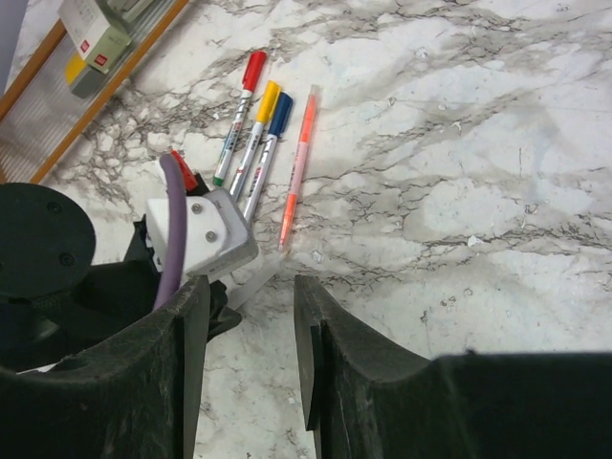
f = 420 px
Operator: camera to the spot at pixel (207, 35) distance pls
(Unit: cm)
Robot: About 45.8 cm
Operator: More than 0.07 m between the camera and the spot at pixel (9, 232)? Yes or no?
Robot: Yes
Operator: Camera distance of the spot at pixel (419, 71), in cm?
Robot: About 34.9 cm
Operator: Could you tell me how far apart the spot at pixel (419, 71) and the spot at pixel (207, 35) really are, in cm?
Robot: About 24.7 cm
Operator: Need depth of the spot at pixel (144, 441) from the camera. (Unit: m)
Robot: About 0.068 m
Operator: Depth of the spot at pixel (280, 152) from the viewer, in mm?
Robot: About 394 mm
